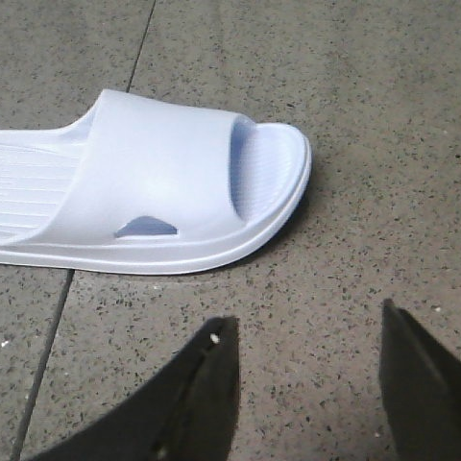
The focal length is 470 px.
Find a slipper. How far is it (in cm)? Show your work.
Pixel: (149, 186)
Opposite edges: (142, 272), (156, 101)
Apparent span = √((156 - 142)² + (272 - 101)²) = 172 px
Physical span ≈ 9.8 cm
Distance from the camera = focal length · physical span / apparent span = 470 · 9.8 / 172 = 26.8 cm
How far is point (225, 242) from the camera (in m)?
0.253
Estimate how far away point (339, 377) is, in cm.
23.0
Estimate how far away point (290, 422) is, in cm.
21.8
